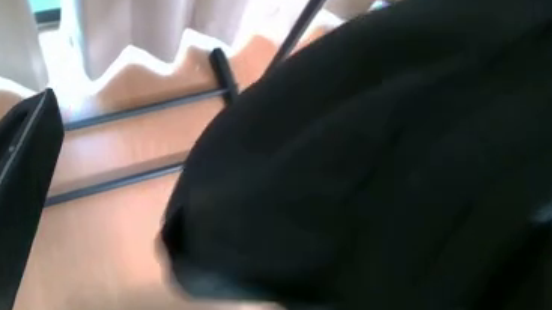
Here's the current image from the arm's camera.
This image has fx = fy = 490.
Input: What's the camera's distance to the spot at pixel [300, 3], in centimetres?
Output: 124 cm or so.
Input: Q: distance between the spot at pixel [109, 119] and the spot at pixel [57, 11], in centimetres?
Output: My estimate is 31 cm.
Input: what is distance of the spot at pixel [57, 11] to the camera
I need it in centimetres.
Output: Approximately 117 cm.
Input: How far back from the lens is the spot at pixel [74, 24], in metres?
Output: About 0.95 m from the camera.
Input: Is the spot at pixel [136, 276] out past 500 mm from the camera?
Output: yes
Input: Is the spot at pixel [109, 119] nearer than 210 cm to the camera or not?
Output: yes
